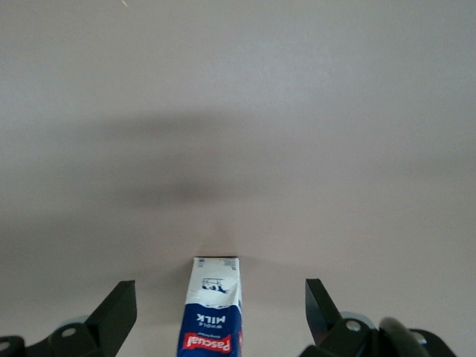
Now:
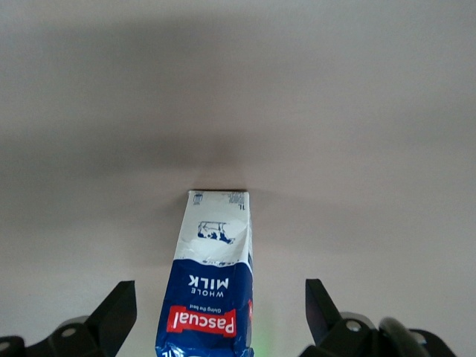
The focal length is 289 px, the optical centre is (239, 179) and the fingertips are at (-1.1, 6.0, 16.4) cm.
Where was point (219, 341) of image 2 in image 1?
[219, 355]
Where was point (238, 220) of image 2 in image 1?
[231, 277]
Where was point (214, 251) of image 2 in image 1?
[214, 298]
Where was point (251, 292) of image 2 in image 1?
[240, 327]
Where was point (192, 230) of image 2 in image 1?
[198, 284]
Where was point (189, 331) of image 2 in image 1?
[198, 348]
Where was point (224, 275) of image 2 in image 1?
[222, 314]
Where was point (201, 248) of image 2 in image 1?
[205, 296]
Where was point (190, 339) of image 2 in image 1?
[200, 353]
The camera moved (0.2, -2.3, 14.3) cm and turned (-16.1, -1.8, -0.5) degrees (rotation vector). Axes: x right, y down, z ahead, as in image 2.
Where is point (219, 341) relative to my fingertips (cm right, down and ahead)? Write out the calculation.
Match in image 1: (219, 355)
Lens distortion: small
With the camera's turn undone = (219, 355) rotated by (16.1, 1.8, 0.5) degrees = (229, 257)
Disparity in y = 257 - 341 = -84 px
Pixels from centre = 257 - 179 = 78 px
Depth = (focal length * move down - pixels from centre * move ahead) / disparity = (289 * (-2.3) - 78 * 14.3) / (-84) = (-664.7 - 1115.4) / (-84) = -1780.1 / (-84) = 21.2 cm
Right of the camera = (x - centre x) * depth / focal length = (219 - 239) * 21.2 / 289 = -1.5 cm
Down from the camera = (y - centre y) * depth / focal length = (341 - 179) * 21.2 / 289 = 11.9 cm
From the fingertips = (right, down, depth) - fingertips = (-1.5, 11.9, 21.2) - (-1.1, 6.0, 16.4) = (-0.4, 5.9, 4.8) cm
Between the fingers? no
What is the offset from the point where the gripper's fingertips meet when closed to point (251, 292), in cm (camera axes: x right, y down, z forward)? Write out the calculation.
Match in image 1: (240, 327)
Lens distortion: small
With the camera's turn undone = (240, 327) rotated by (16.1, 1.8, 0.5) degrees = (248, 235)
Disparity in y = 235 - 292 = -57 px
Pixels from centre = 235 - 179 = 56 px
Depth = (focal length * move down - pixels from centre * move ahead) / disparity = (289 * (-2.3) - 56 * 14.3) / (-57) = (-664.7 - 800.8) / (-57) = -1465.5 / (-57) = 25.7 cm
Right of the camera = (x - centre x) * depth / focal length = (251 - 239) * 25.7 / 289 = 1.1 cm
Down from the camera = (y - centre y) * depth / focal length = (292 - 179) * 25.7 / 289 = 10.0 cm
From the fingertips = (right, down, depth) - fingertips = (1.1, 10.0, 25.7) - (-1.1, 6.0, 16.4) = (2.2, 4.0, 9.3) cm
Between the fingers? no
